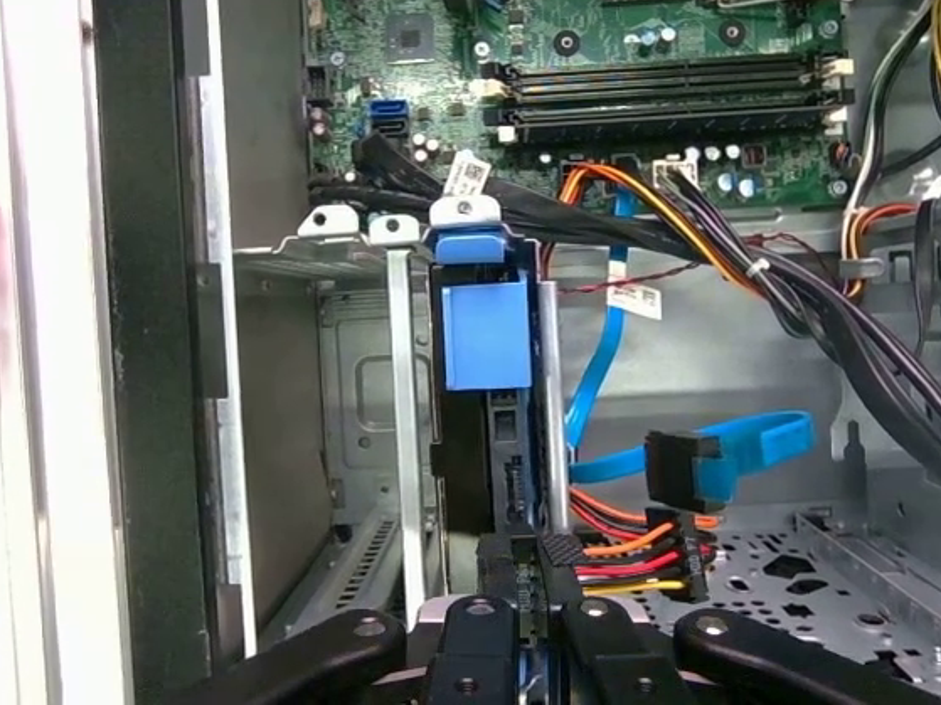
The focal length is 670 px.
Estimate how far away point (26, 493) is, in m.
0.333
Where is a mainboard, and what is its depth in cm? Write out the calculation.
Position in the image: (547, 53)
Endpoints: (307, 53), (842, 53)
Apparent size = 842 − 307 = 535 px
True size ≈ 24.2 cm
Distance from the camera = focal length × true size ÷ apparent size = 670 × 24.2 ÷ 535 = 30.3 cm
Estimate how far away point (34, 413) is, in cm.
33.3
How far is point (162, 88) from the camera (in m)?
0.151
